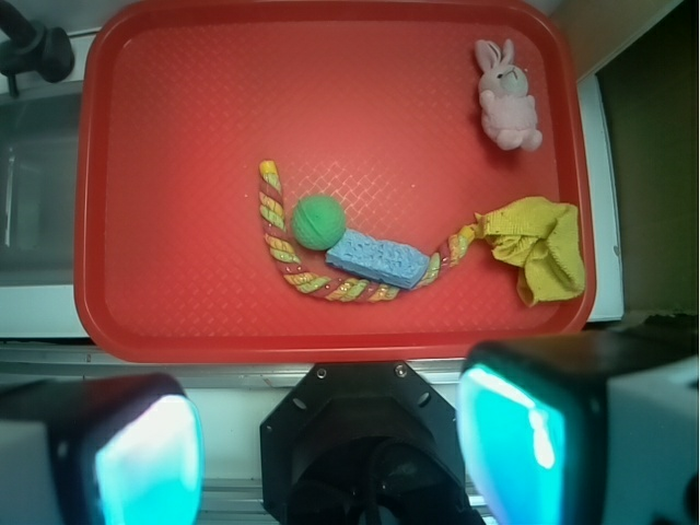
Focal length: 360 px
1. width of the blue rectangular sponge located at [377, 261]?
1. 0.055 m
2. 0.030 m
2
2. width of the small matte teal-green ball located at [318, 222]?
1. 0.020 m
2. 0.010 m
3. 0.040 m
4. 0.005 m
3
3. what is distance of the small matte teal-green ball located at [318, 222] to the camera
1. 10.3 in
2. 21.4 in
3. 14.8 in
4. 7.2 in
1
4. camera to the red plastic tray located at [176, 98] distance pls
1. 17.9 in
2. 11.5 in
2
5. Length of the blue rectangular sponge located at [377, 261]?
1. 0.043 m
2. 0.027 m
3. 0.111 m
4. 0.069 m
4
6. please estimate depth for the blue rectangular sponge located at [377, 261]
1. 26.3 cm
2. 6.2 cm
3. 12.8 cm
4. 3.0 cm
1
